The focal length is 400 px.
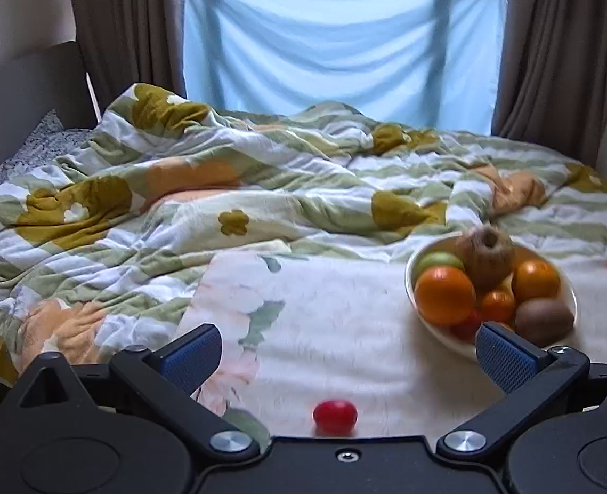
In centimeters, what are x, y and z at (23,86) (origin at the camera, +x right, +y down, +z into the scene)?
(-99.6, -53.8, 104.6)

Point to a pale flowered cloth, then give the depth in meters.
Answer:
[348, 318], 0.402 meters

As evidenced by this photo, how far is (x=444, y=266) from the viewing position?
0.35 metres

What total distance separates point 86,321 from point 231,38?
4.154 feet

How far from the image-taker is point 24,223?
76.5 centimetres

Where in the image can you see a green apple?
(437, 259)

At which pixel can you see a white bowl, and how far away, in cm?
(568, 293), 36.7 cm

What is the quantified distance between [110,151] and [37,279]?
0.46m

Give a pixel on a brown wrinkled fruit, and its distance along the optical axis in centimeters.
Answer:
(486, 256), 38.4 centimeters

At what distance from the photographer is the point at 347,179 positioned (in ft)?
3.04

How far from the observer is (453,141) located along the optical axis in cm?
117.2

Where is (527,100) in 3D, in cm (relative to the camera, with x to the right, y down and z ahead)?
(82.8, -55.0, 124.3)

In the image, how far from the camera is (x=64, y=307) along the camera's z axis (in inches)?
26.63

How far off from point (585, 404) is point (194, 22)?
67.37 inches

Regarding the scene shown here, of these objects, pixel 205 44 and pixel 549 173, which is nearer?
pixel 549 173

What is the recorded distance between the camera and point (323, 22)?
1.37 meters

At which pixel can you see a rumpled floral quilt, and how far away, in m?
(219, 205), 0.849 m

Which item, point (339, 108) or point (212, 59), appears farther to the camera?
point (212, 59)

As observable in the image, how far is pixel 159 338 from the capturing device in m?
0.60

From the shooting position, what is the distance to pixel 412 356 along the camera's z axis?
1.178ft

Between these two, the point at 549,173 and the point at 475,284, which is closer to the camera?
the point at 475,284

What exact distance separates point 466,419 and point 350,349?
0.417 ft

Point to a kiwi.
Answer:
(543, 315)
